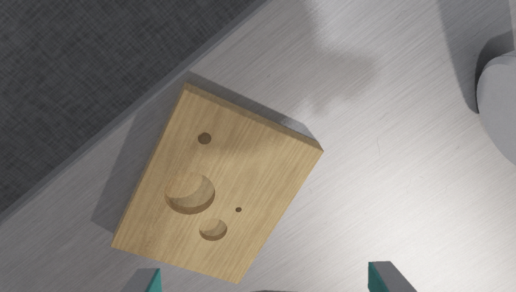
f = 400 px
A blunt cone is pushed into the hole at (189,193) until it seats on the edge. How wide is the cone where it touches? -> ~0.037 m.
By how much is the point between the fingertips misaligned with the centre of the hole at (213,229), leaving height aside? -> ~0.088 m.
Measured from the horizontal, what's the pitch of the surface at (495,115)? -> ~90 degrees.
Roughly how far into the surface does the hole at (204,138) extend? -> ~0.005 m.
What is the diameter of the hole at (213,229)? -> ~0.022 m.
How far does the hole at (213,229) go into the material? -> ~0.006 m.
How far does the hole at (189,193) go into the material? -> ~0.010 m.
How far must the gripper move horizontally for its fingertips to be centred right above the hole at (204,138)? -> ~0.022 m.
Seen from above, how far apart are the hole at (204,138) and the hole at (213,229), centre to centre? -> ~0.078 m.
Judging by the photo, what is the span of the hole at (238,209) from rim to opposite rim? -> ~0.005 m.
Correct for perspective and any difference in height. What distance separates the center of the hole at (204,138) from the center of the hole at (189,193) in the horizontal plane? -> ~0.046 m.
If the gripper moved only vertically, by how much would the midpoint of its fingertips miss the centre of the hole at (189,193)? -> ~0.062 m.
